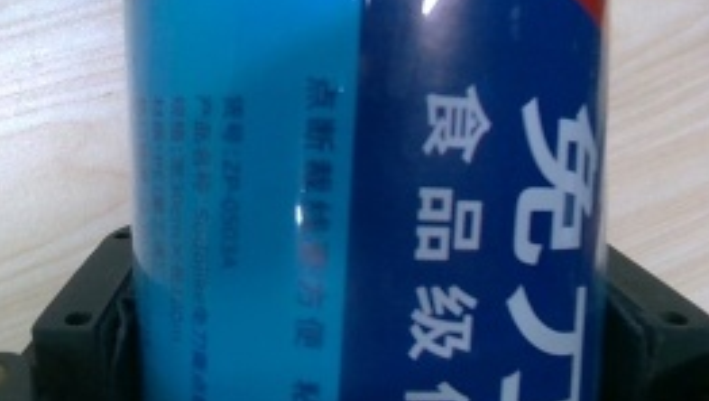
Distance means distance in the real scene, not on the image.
Tell me the distance between the spot at [591, 180] and the spot at [296, 14].
Answer:
about 36 millimeters
Tell me the distance between the spot at [677, 394] and the spot at [648, 234].
Answer:
about 202 millimeters
Tell me the distance between the spot at [263, 63] and the spot at [531, 231].
Answer:
about 31 millimeters
